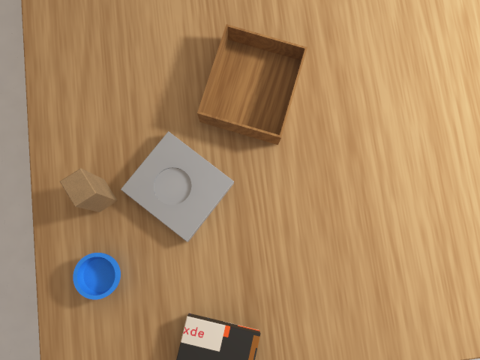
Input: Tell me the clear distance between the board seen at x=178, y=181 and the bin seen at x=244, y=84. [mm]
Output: 34
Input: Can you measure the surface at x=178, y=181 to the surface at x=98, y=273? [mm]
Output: 137
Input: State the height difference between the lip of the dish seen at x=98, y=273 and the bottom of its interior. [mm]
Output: 13
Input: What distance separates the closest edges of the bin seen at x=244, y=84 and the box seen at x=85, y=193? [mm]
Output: 131
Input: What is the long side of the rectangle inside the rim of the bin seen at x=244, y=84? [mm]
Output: 107
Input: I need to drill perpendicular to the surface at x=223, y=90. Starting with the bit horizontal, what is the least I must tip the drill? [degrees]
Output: 90
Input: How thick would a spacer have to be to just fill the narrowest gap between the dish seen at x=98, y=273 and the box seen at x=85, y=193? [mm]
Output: 46
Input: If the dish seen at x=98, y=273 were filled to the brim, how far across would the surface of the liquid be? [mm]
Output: 42
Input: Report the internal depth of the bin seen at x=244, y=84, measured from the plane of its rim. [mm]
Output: 32
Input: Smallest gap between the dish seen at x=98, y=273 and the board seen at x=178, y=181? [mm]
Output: 64
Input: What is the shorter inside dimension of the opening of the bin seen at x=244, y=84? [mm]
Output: 93
